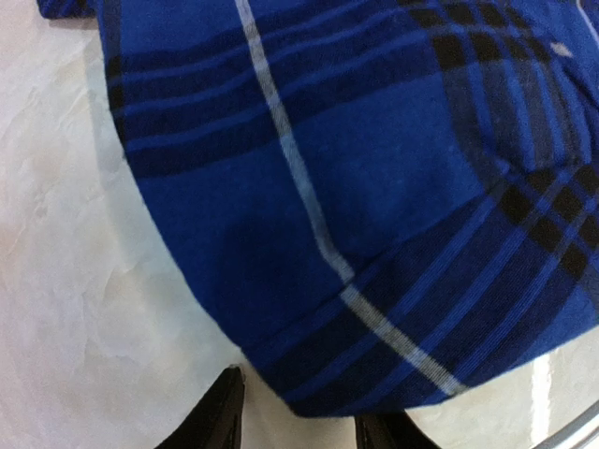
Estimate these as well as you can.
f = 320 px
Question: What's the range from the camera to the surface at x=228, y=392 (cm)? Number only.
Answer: 7.6

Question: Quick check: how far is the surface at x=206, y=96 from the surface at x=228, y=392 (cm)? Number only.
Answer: 8.0

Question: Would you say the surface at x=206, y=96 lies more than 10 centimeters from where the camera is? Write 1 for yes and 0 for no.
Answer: 0

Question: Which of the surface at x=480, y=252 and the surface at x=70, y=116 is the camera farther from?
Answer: surface at x=70, y=116

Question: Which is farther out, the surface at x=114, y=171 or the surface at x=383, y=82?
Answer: surface at x=114, y=171

